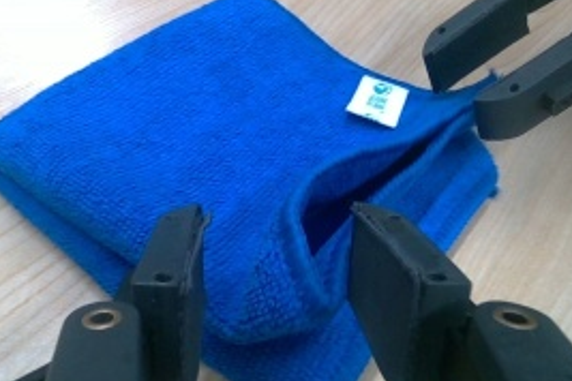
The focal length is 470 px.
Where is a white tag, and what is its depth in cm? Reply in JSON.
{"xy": [378, 99], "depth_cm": 19.6}
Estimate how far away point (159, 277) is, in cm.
7.4
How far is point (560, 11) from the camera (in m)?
0.298
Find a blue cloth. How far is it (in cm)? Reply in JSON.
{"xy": [202, 118], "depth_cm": 17.4}
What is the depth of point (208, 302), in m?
0.115
